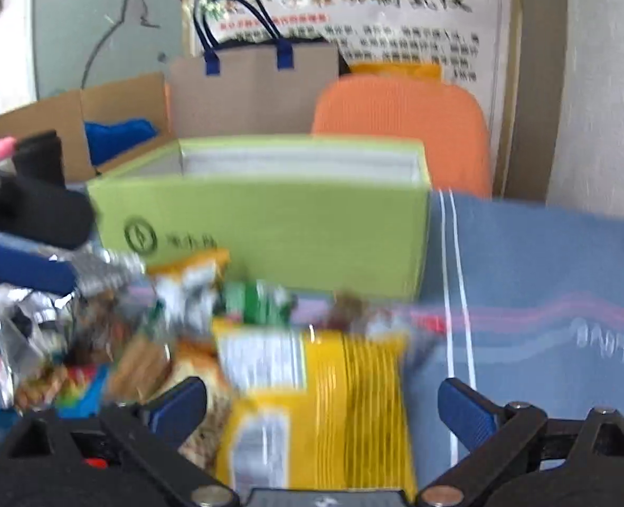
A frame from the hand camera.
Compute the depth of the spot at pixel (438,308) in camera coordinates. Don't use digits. Eleven inches.
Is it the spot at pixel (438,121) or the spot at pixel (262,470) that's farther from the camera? The spot at pixel (438,121).
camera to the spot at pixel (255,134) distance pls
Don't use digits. Thirty-six inches.
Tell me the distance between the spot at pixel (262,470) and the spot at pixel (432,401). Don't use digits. Five inches.
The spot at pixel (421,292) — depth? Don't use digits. Twelve inches.
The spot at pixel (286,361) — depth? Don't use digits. Six inches.
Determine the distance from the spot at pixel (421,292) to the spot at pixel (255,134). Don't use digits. Twenty-eight inches.
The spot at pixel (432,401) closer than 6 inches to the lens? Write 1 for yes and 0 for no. 0
